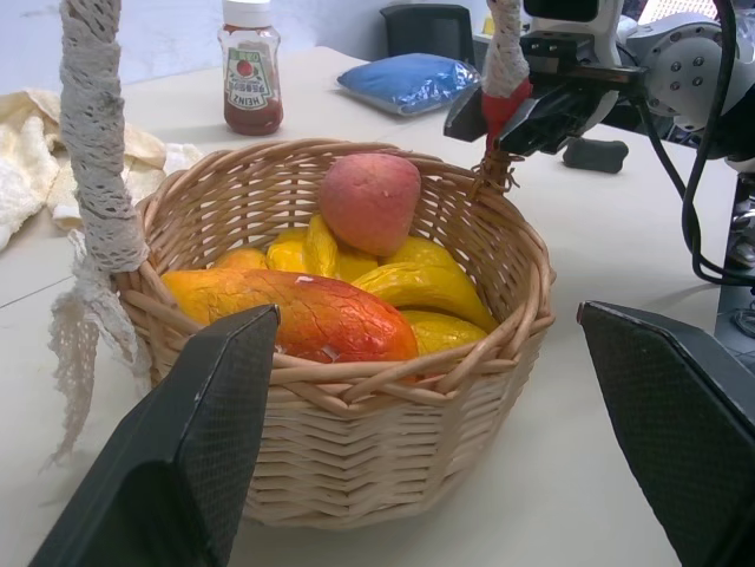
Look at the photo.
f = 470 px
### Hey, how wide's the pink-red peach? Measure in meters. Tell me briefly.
Measured across, the pink-red peach comes to 0.060m.

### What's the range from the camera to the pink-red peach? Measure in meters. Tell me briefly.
The pink-red peach is at a depth of 0.258m.

